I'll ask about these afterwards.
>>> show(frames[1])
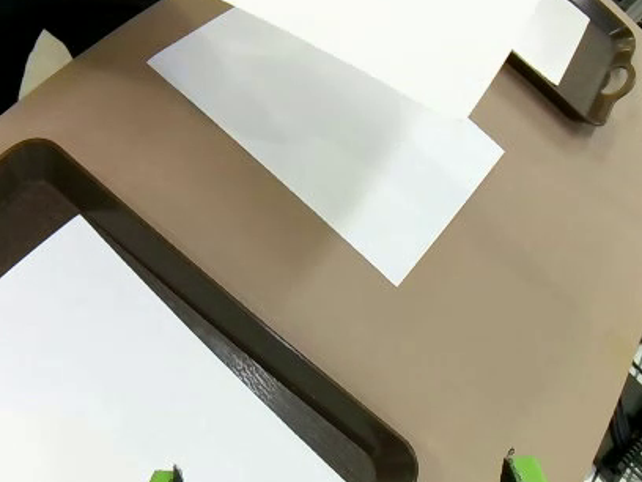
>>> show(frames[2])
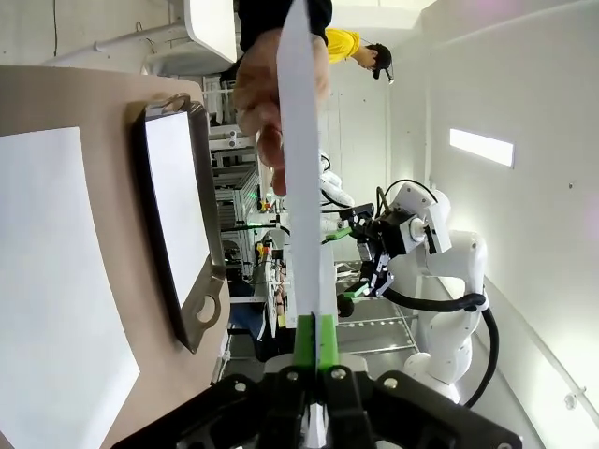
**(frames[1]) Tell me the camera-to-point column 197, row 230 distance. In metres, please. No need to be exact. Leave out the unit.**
0.43

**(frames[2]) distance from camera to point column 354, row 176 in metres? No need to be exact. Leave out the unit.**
5.19

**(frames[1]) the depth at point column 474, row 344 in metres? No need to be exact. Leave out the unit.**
0.47

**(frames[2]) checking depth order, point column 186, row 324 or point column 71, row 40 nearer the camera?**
point column 186, row 324

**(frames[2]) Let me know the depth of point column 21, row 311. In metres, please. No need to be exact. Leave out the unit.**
0.19

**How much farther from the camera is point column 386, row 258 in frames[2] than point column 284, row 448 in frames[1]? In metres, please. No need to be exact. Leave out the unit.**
0.17

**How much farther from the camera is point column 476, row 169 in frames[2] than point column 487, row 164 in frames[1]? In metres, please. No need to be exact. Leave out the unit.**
2.21

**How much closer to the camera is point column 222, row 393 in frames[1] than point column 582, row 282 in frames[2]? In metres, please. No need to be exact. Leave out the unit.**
1.15

